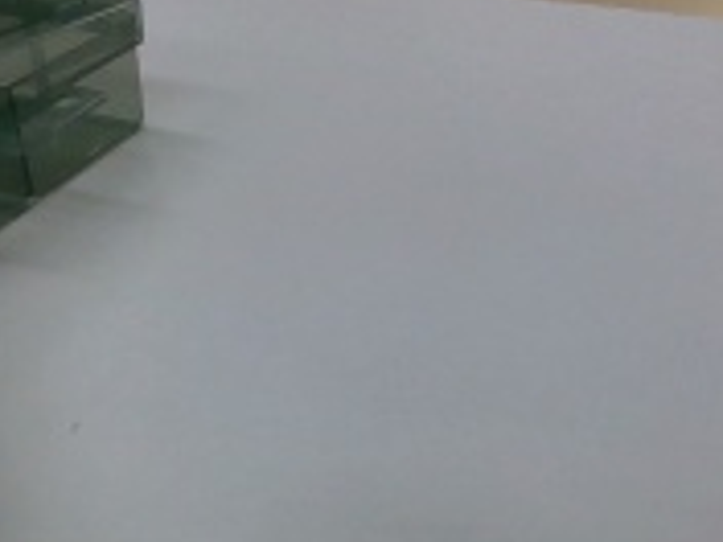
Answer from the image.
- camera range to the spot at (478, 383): 21 centimeters
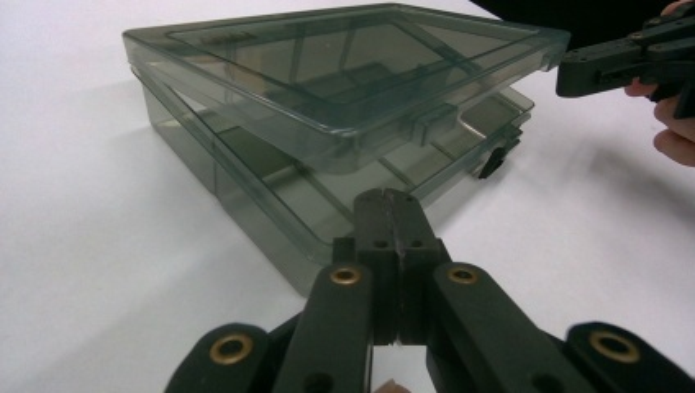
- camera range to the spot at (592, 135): 32 centimeters
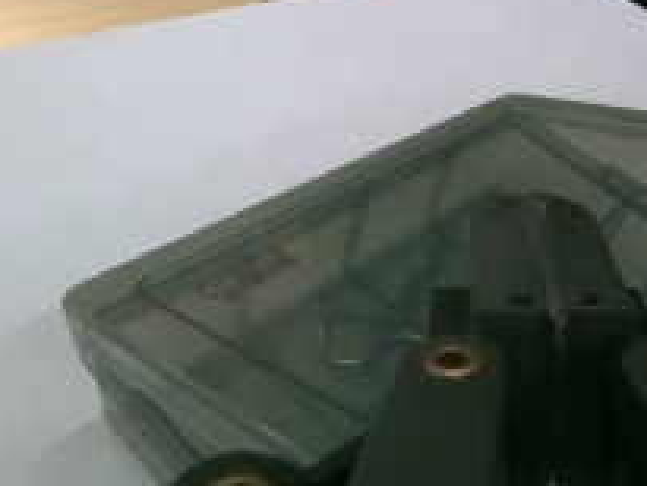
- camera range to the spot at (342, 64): 37 centimeters
